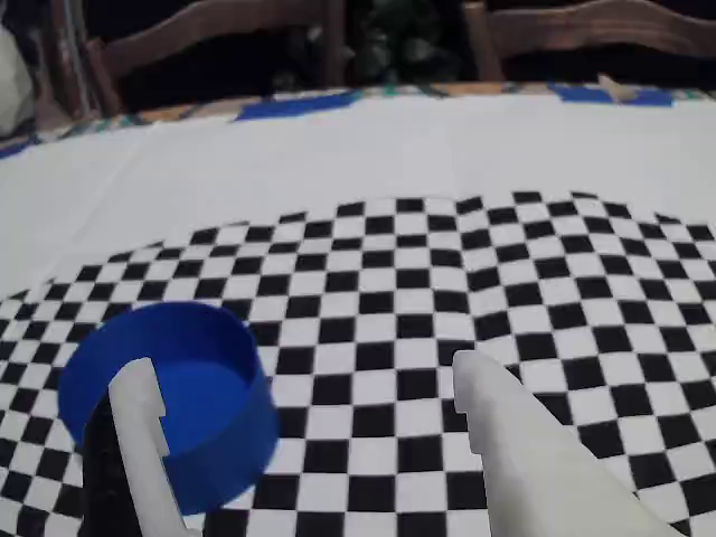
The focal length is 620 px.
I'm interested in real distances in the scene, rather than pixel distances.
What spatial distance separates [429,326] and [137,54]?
604 mm

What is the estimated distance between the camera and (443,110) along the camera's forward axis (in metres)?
0.544

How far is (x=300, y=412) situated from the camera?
0.273 metres

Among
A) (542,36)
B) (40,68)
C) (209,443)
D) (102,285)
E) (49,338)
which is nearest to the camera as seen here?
(209,443)

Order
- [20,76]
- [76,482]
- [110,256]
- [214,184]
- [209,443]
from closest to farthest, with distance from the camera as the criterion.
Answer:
1. [209,443]
2. [76,482]
3. [110,256]
4. [214,184]
5. [20,76]

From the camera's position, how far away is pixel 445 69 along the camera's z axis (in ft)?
3.284

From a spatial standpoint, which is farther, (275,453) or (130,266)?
(130,266)

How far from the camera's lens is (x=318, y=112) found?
561mm

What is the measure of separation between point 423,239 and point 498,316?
8.3 cm

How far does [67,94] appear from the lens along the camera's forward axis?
1.098 metres

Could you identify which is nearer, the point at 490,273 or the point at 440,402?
the point at 440,402

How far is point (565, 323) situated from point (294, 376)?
0.139 m

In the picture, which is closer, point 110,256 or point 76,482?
point 76,482

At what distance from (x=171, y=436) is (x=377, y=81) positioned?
82.0 cm

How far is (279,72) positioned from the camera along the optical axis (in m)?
0.987

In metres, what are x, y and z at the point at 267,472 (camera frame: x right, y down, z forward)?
(-0.058, 0.089, 0.244)

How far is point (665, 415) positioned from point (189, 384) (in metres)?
0.233

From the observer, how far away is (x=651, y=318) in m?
0.306

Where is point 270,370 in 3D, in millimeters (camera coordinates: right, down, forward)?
(-66, 53, 296)

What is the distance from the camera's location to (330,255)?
0.370 m

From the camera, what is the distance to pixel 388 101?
0.568 metres

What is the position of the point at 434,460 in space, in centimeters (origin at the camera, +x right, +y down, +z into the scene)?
(1.4, 8.2, 24.6)

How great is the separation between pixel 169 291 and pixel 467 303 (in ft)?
0.586
